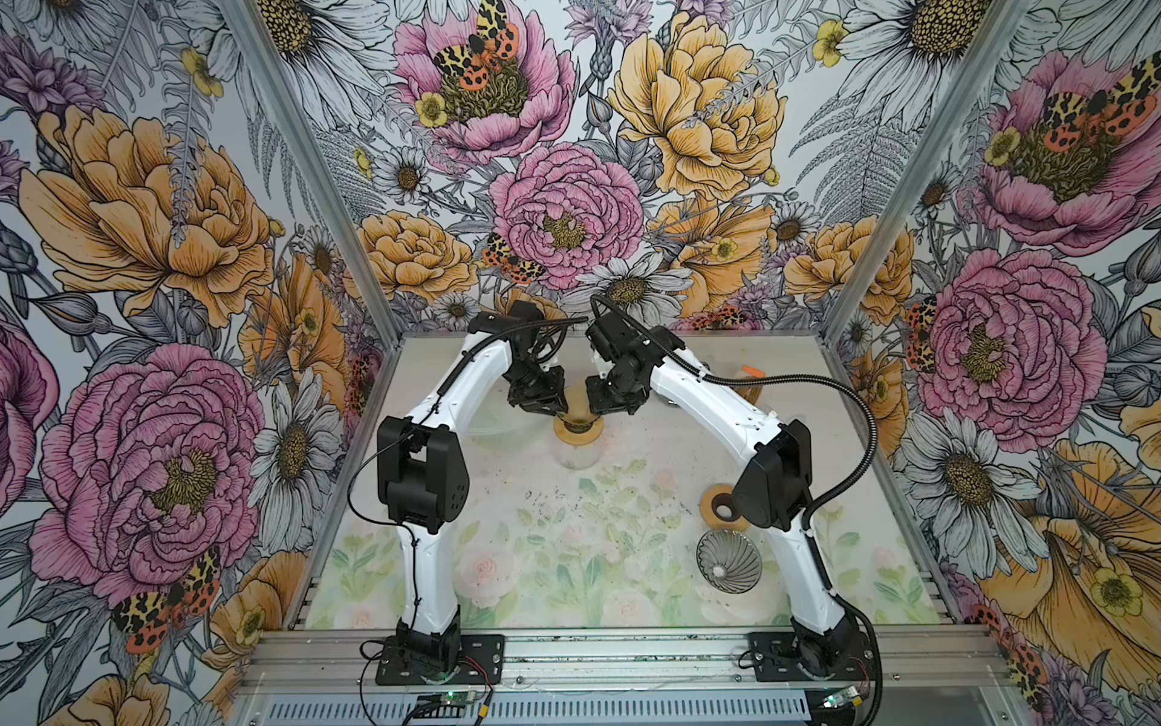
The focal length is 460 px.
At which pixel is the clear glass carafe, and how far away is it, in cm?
(576, 457), 100.5 cm
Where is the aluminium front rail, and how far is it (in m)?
(969, 657), 0.765 m
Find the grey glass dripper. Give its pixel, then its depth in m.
(728, 558), 0.829 m
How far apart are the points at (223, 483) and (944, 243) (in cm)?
132.7
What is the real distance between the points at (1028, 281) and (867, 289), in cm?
42.5
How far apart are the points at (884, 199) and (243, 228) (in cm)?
124.1
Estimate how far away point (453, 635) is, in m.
0.67
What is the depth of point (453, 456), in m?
0.53
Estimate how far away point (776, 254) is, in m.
1.11
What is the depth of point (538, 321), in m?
0.80
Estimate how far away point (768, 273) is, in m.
1.15
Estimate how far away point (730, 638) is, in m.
0.79
